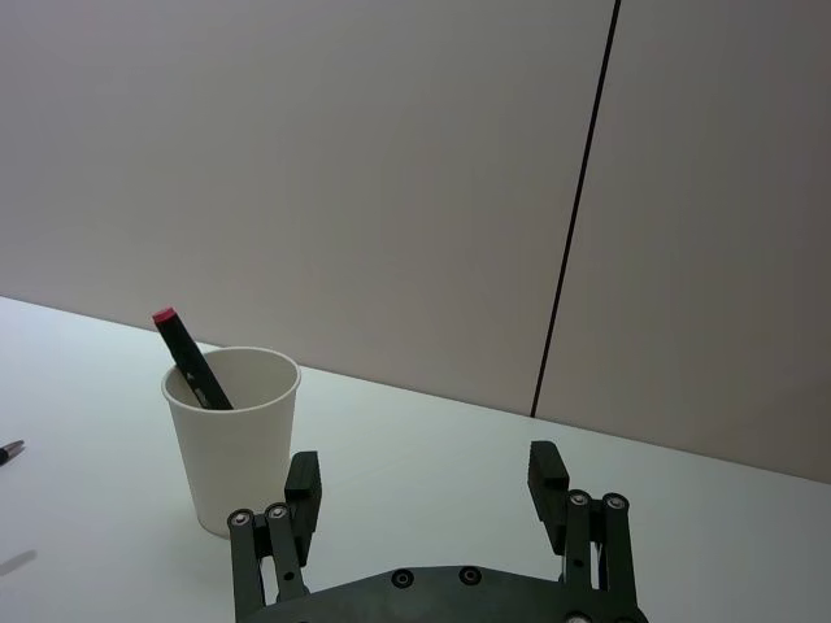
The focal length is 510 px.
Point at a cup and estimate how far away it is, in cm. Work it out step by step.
Pixel: (235, 443)
Edge pixels: (182, 455), (292, 424)
Span in the image = √((292 − 182)² + (455 − 424)²) = 114 px
Physical span ≈ 7.0 cm
Depth = focal length × physical span ÷ span in the image = 510 × 7.0 ÷ 114 = 31.3 cm
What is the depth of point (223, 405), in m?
0.353
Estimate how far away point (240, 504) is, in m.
0.336
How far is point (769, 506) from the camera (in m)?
0.430
